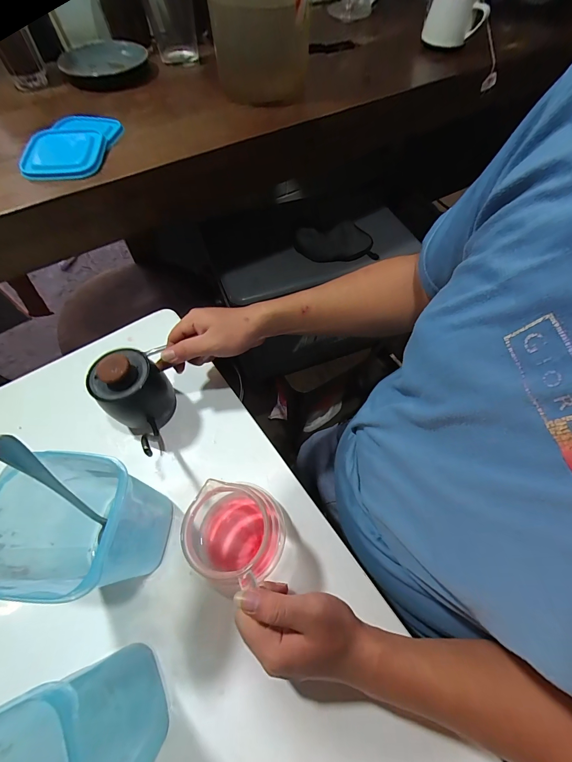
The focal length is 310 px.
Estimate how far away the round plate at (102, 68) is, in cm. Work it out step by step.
Endpoints: (57, 63), (148, 63)
True span ~ 15.2 cm
Span in pixels = 148 - 57 = 91 px
Distance from the camera = focal length * true span / span in pixels = 310 * 15.2 / 91 = 51.8 cm
